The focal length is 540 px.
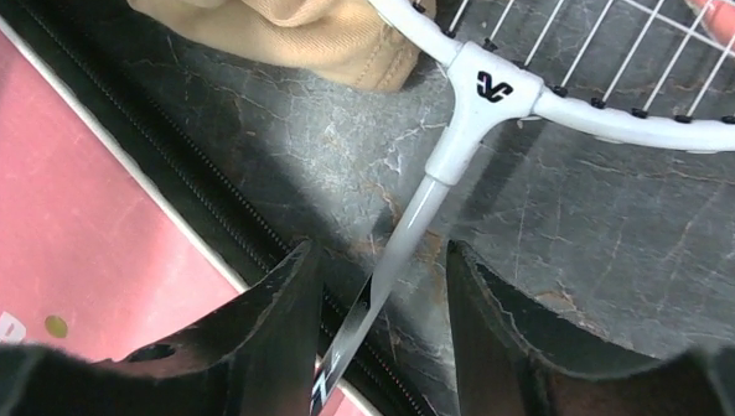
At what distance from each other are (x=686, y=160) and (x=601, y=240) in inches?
1.19

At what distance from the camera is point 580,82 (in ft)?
0.459

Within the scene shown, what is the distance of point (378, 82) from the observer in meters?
0.146

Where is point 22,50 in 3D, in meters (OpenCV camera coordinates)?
(-0.097, -0.045, 0.153)

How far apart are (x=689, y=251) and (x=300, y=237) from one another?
116mm

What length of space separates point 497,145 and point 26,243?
14.7 cm

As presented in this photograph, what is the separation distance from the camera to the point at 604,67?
137 millimetres

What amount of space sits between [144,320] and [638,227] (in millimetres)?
147

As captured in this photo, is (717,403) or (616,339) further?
(616,339)

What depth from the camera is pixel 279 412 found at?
0.087 metres

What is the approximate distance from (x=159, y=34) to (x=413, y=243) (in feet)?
0.384

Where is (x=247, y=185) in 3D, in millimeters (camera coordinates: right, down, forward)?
(-40, -8, 183)

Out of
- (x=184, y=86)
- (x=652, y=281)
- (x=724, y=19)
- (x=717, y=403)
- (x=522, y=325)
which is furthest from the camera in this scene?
(x=184, y=86)

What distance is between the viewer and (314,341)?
0.123m

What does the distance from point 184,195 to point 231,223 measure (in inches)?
0.61

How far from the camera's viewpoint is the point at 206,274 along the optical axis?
0.155m

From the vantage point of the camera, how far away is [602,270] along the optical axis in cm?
14.8

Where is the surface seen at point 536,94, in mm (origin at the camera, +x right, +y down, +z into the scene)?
(37, -25, 114)

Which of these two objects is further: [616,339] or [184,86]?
[184,86]

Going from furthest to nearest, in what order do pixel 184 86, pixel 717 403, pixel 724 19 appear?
1. pixel 184 86
2. pixel 724 19
3. pixel 717 403

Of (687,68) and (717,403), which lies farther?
(687,68)

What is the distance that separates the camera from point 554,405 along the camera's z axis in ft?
0.165

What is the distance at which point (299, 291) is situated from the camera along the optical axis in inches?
4.21
